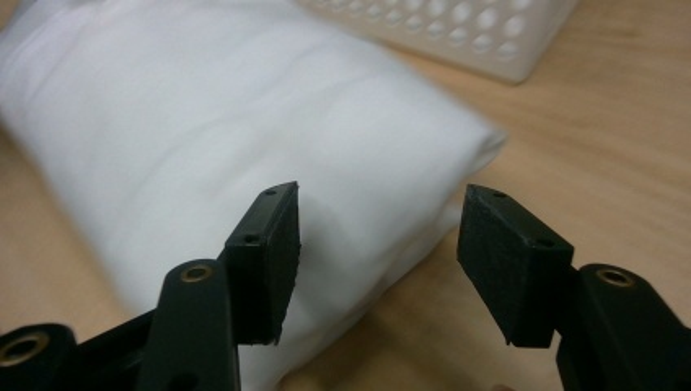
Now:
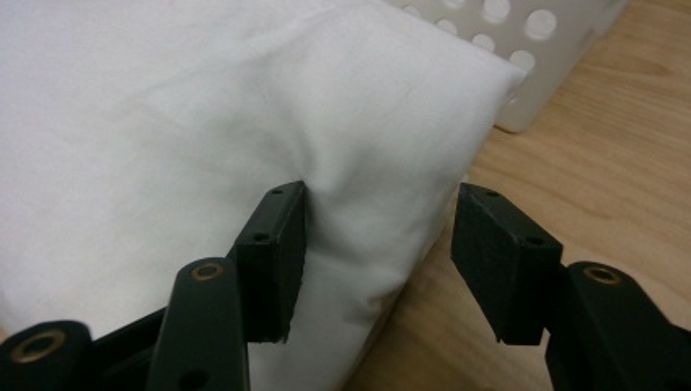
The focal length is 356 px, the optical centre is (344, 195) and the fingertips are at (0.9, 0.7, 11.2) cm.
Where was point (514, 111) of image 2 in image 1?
[510, 66]
